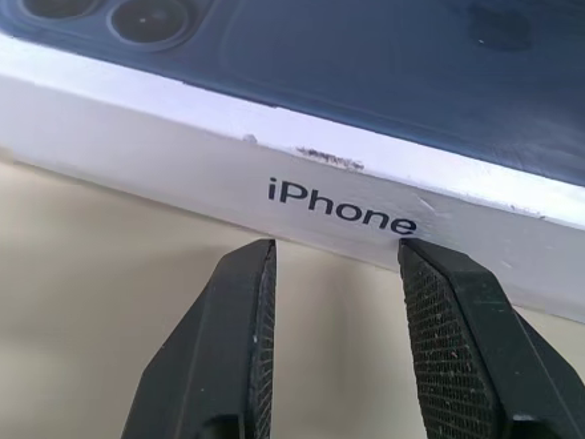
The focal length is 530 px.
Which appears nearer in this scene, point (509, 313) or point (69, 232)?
point (509, 313)

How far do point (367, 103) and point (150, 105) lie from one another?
3.8 centimetres

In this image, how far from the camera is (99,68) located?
0.09 m

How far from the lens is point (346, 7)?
106 millimetres

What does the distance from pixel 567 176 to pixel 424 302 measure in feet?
0.11

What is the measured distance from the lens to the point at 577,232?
0.280ft

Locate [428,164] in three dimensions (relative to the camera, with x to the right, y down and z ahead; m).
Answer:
(0.022, -0.009, 0.086)

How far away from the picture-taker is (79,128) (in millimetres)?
96

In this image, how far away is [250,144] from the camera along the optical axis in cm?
8.6

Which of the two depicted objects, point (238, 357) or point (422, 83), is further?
point (422, 83)

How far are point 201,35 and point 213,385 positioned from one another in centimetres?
6.6

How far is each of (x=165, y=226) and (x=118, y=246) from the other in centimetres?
1.1

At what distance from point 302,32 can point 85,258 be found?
65mm

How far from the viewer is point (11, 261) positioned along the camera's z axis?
0.11 metres

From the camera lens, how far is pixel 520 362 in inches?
2.47

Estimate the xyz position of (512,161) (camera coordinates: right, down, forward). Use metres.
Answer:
(0.038, -0.010, 0.090)

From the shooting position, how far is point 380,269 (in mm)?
113

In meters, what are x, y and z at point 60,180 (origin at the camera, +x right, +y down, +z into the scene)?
(-0.054, -0.009, 0.121)

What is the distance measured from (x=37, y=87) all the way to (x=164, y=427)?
0.06 meters

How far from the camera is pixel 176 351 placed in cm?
6.7
